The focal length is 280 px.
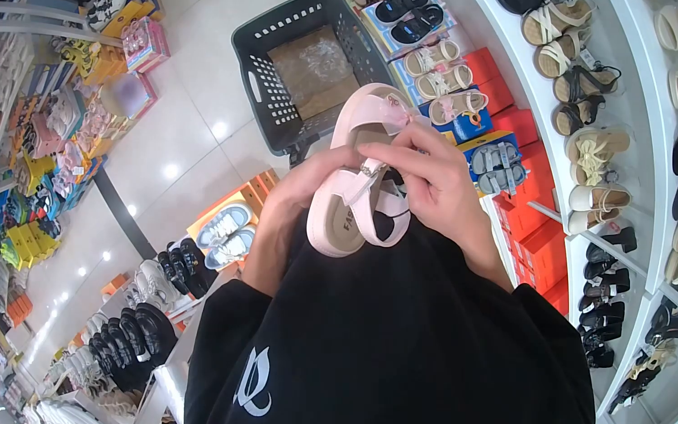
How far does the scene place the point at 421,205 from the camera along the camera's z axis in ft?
0.80

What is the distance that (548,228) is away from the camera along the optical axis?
3.257ft

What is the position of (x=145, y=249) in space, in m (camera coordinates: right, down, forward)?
(-1.193, 0.226, 1.399)

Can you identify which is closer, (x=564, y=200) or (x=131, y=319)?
(x=131, y=319)

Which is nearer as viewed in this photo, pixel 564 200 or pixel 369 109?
pixel 369 109

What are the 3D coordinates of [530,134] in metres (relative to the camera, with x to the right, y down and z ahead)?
(0.870, -0.359, 1.015)

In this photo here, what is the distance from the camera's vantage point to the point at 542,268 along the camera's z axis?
106.9 cm

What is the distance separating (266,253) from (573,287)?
112.0cm

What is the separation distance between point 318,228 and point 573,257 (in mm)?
979

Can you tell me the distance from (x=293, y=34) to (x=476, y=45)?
32.77 inches

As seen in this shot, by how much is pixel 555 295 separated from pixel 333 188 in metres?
1.49

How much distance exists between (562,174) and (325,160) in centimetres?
76.5

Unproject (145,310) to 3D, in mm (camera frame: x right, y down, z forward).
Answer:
(-540, 272, 601)

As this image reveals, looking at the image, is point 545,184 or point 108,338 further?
point 545,184

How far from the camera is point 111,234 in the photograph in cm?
139.9

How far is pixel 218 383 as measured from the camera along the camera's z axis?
213 millimetres

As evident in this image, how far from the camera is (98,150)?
1092mm

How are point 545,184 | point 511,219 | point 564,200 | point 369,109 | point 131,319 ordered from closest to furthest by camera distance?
point 369,109
point 131,319
point 564,200
point 545,184
point 511,219

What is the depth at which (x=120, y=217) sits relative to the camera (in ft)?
4.33

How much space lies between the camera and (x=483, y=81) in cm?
97.5

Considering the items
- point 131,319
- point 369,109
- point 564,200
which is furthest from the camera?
point 564,200

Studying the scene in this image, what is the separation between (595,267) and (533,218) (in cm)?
42.1

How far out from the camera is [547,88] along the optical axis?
542mm
